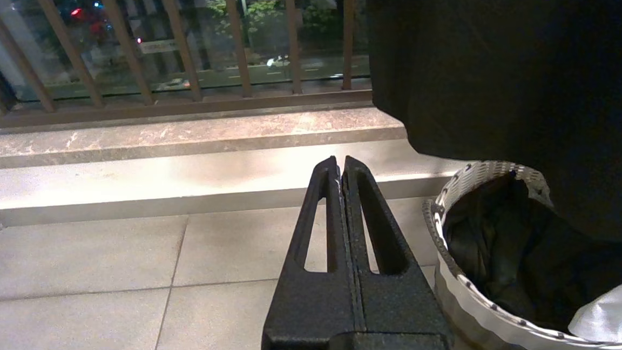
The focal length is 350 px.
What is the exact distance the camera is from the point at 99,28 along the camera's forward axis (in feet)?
2.599

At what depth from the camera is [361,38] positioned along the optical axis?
85.4 cm

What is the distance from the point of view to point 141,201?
1002 mm

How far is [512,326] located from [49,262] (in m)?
1.088

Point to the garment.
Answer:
(502, 69)

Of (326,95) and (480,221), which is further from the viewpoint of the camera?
(326,95)

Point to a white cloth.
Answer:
(616, 313)

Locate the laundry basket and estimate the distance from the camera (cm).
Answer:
(465, 302), 53.9 cm

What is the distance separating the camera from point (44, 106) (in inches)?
34.53

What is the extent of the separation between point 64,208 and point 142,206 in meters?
0.220

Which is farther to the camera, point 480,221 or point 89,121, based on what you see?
point 89,121

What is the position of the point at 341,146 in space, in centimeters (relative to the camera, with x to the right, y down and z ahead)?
(8.3, -7.5, 93.1)

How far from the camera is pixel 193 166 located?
942 mm

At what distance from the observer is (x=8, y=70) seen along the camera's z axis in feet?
2.903

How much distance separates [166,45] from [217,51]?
0.116m

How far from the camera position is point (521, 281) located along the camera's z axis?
0.546 metres

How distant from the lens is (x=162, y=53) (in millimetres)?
840

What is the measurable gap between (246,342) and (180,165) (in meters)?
0.472

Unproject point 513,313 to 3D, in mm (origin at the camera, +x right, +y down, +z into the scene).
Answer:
(304, 207, 524)
